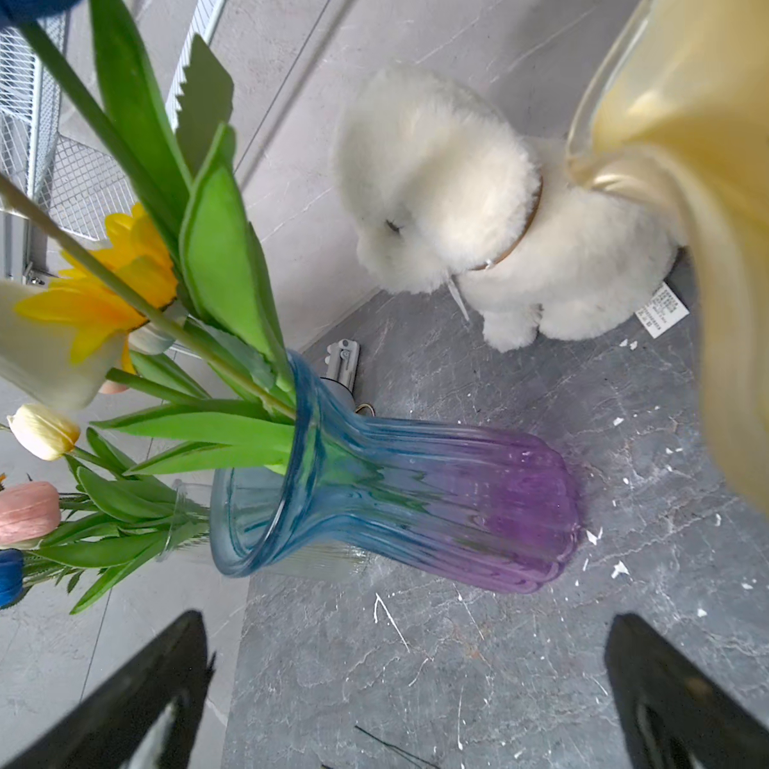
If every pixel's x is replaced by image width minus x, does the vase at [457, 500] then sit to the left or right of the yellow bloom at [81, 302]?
left
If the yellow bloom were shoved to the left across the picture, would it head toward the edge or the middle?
the edge
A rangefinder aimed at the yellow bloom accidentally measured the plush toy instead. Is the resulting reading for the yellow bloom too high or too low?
too high
